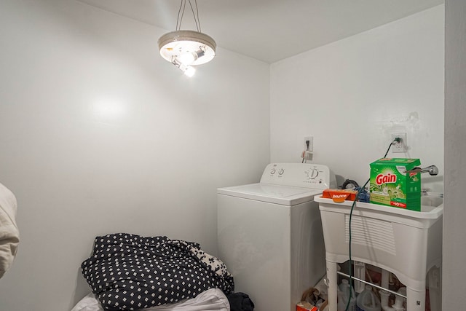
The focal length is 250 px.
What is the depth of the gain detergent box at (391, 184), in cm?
109.9
